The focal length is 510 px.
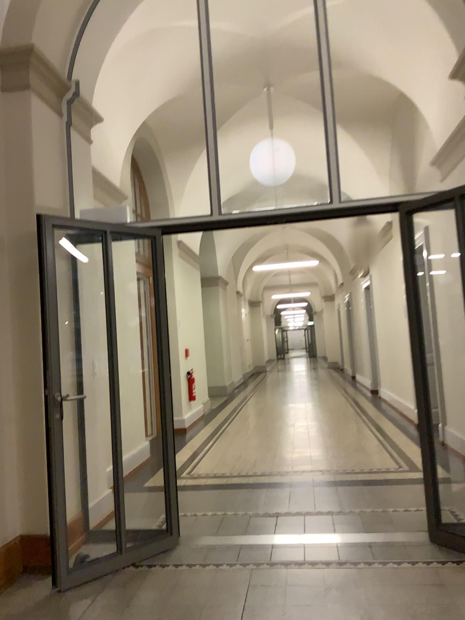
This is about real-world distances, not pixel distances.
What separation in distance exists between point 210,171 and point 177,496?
2665 millimetres

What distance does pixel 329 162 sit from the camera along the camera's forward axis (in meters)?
3.53

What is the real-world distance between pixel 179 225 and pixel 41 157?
1.06 metres

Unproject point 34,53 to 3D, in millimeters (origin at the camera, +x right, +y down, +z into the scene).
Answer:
(-1317, -1666, 3430)

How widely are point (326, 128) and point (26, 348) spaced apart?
2.47m

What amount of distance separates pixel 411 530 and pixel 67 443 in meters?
2.29

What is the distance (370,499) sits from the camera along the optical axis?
3.97m

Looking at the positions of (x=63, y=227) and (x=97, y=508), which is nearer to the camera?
(x=63, y=227)

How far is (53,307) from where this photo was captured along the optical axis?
2982mm

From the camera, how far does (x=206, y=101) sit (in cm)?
365

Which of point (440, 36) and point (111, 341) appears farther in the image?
point (440, 36)

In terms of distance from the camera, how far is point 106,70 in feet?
13.5

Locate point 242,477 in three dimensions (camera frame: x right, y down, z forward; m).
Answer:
(0.10, 1.60, 4.73)

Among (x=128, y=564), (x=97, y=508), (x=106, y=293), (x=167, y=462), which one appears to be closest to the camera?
(x=128, y=564)

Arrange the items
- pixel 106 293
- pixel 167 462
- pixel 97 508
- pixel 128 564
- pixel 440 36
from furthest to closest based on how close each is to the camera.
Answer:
1. pixel 440 36
2. pixel 97 508
3. pixel 106 293
4. pixel 167 462
5. pixel 128 564

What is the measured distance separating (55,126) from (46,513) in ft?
8.48

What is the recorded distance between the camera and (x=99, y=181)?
3869mm

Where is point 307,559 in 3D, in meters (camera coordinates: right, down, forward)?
(0.44, 1.48, 2.98)

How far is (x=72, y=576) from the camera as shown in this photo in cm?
287

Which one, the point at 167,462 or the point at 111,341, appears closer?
the point at 167,462

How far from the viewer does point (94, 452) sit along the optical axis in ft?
12.9

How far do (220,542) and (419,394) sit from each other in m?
1.59

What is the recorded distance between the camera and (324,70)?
3555 mm
